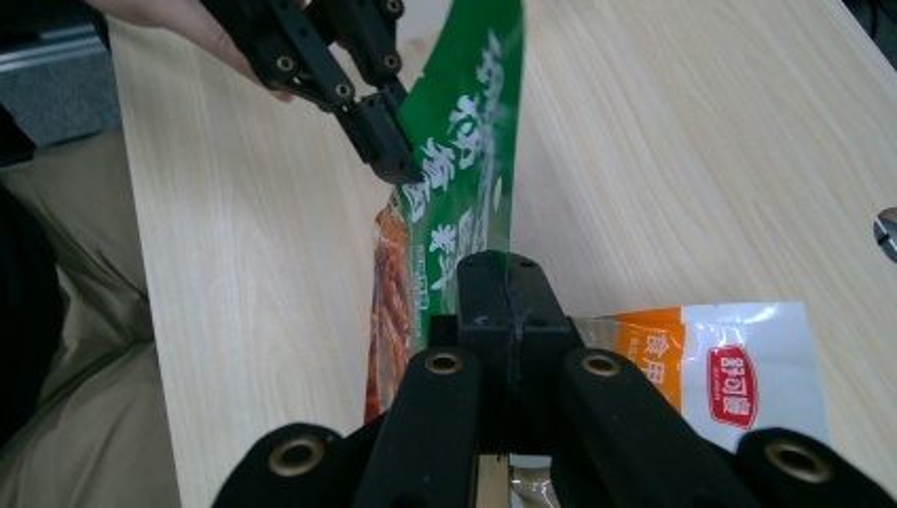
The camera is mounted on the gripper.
Query: how big is the red logo lengthwise
Result: 0.04 m
Query: What distance separates the green snack packet from the camera?
A) 0.34 m B) 0.17 m
Result: B
